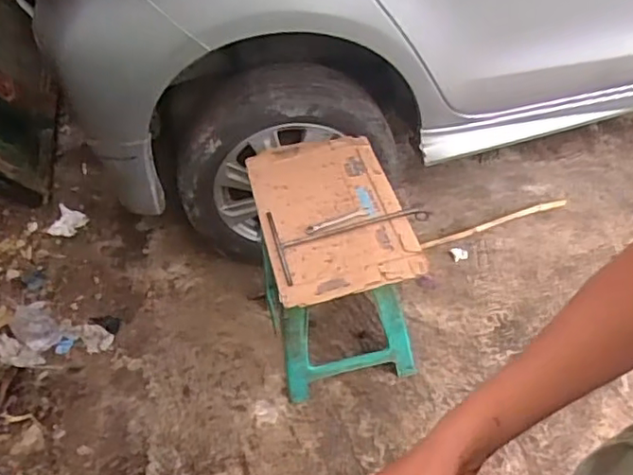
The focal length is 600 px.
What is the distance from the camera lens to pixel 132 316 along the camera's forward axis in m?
1.616

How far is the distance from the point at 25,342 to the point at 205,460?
56.9cm

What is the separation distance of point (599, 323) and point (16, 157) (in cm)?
175.3

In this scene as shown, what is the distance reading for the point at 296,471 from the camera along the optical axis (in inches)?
53.70

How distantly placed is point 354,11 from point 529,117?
55.7 cm

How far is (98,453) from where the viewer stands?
4.547 feet

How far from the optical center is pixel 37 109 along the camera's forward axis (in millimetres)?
1959

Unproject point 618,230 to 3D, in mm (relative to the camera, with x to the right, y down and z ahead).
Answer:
(875, -21, 1707)

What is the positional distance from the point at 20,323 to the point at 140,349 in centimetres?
31.6

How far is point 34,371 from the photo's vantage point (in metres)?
1.509

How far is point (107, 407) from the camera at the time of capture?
4.777 feet

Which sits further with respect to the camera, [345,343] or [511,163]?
[511,163]

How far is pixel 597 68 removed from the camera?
1439 mm

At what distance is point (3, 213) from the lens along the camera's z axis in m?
1.804

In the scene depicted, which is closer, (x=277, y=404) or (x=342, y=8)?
(x=342, y=8)

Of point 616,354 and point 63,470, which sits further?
point 63,470

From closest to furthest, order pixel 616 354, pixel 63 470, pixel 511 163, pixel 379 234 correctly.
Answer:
pixel 616 354 → pixel 379 234 → pixel 63 470 → pixel 511 163

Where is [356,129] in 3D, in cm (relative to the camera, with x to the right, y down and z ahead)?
(9.8, -26.3, 145.0)

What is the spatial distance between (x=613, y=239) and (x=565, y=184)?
0.886 ft

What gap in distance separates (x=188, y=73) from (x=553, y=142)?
3.911 feet

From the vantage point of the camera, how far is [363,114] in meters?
1.435

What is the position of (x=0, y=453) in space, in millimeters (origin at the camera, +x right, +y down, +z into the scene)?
(-716, 491, 1385)

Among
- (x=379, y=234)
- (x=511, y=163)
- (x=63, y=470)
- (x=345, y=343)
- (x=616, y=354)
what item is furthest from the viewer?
(x=511, y=163)
